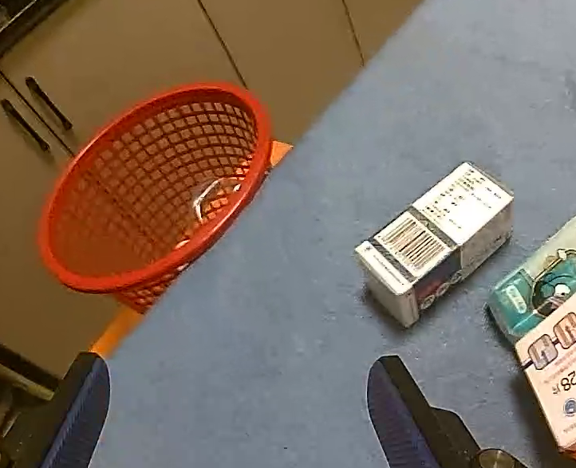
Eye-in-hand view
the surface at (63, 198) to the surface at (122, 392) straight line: 0.21 m
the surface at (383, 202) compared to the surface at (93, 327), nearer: The surface at (383, 202)
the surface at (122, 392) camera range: 0.26 m
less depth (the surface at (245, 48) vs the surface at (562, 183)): The surface at (562, 183)
